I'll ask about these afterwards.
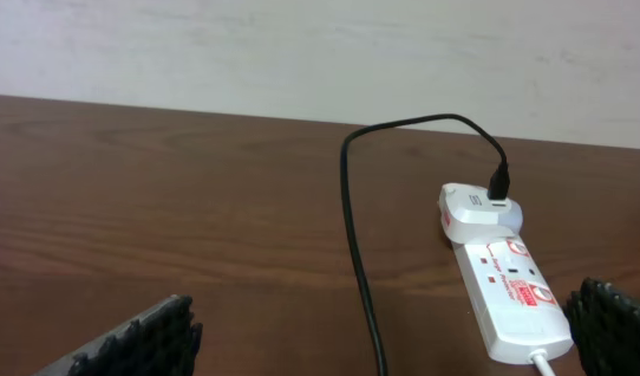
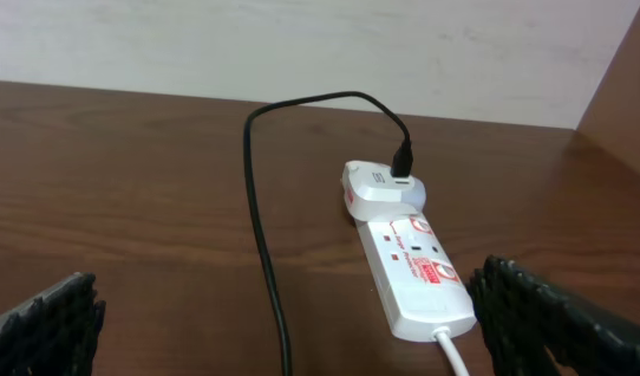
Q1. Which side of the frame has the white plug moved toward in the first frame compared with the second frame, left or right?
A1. right

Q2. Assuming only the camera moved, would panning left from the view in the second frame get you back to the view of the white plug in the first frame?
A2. yes

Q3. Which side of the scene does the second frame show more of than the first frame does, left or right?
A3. right

